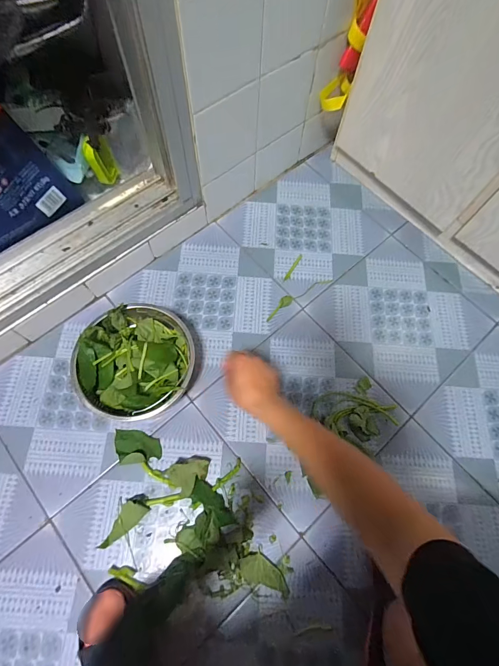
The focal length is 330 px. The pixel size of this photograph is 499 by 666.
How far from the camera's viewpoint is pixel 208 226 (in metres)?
0.782

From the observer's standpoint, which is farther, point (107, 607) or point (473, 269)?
point (473, 269)

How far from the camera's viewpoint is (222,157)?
685 mm

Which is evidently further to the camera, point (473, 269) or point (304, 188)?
point (304, 188)

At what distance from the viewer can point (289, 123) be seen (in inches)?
32.74

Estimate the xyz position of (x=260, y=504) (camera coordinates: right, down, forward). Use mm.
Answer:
(20, 299, 583)

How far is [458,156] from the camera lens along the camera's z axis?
1.998 feet

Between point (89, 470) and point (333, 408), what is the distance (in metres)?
0.460

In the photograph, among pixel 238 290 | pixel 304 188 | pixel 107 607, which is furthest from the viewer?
pixel 304 188

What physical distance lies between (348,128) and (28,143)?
0.645m

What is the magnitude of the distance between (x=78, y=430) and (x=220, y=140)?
617 millimetres

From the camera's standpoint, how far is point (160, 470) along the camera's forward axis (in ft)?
1.952

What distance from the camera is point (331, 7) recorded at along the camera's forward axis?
585mm

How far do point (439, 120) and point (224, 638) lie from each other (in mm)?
936

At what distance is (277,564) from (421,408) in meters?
0.386

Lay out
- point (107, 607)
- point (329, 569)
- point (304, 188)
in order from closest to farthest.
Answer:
point (107, 607), point (329, 569), point (304, 188)

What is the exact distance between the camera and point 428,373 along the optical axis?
678 millimetres

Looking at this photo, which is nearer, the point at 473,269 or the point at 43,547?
the point at 43,547

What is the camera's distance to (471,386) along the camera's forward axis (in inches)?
26.35

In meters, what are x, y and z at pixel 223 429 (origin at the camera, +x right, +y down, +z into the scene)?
(-0.050, 0.180, 0.628)

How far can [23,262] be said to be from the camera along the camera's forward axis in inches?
24.13

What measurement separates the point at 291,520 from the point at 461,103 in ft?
2.492

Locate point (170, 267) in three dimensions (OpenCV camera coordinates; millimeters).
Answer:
(-175, -145, 741)
